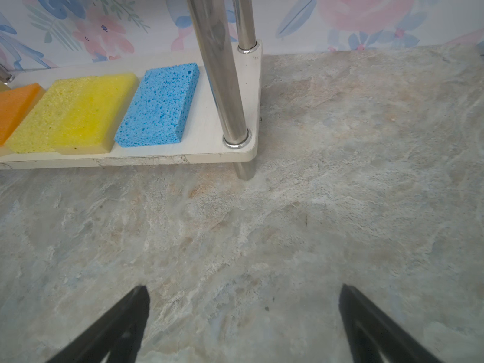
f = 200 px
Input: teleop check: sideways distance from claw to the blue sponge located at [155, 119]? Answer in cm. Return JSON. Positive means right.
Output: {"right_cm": -9.6}
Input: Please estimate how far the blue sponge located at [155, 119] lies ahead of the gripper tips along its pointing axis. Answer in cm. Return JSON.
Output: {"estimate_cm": 17.3}
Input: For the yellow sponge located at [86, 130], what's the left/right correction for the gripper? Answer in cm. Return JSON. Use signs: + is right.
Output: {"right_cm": -17.5}
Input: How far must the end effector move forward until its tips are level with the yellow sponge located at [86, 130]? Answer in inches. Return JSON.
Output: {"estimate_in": 6.7}
